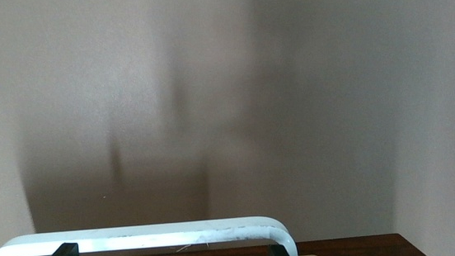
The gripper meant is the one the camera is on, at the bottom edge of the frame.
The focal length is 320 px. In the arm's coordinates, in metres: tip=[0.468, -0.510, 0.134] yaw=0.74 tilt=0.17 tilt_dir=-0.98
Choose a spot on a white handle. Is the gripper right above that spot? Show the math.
White handle: pixel (250, 228)
Spot straight below the gripper: (174, 249)
Error right in the image: about 0.039 m
Error up in the image: about 0.012 m
Image right, in the arm's axes = (cos(yaw), sin(yaw)) = (cos(0.74), sin(0.74)) = (0.738, 0.674)
Image up, in the arm's axes = (-sin(yaw), cos(yaw)) = (-0.674, 0.738)
Move = error right * image right + error up * image up = 0.039 * (0.738, 0.674) + 0.012 * (-0.674, 0.738) = (0.021, 0.035) m
Target = tip + move = (0.468, -0.510) + (0.021, 0.035) = (0.489, -0.475) m
Length of the move = sqrt(0.021^2 + 0.035^2) = 0.041 m
Lined up (within 0.02 m)? 0.041 >= 0.02, so no
